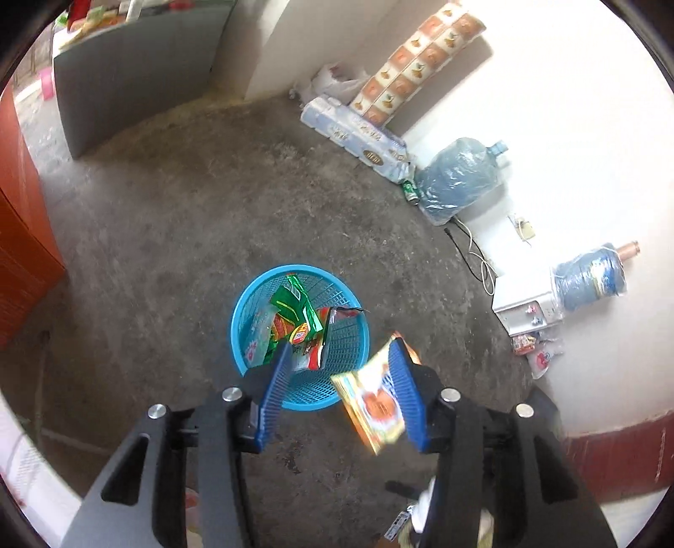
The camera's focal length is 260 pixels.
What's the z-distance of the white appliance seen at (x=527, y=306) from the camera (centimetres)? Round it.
103

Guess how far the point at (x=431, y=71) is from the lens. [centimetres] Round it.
69

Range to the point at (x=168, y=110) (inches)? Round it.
24

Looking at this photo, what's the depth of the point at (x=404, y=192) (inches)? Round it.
42

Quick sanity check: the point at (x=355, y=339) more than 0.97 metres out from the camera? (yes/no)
no

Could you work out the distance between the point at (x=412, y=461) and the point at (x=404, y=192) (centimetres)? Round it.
105

